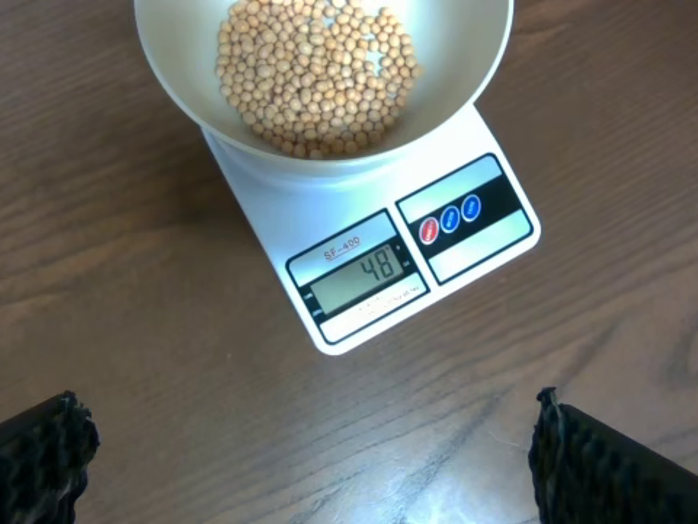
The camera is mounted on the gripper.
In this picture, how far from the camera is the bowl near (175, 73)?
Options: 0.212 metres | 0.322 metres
0.212 metres
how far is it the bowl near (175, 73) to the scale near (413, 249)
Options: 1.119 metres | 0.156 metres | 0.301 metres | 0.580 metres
0.156 metres
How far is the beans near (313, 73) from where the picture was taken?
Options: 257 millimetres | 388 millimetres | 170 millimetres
257 millimetres
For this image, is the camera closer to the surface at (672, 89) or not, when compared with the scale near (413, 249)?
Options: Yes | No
No
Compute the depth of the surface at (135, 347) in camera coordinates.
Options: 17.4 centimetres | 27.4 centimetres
27.4 centimetres
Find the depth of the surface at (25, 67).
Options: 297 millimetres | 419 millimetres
297 millimetres
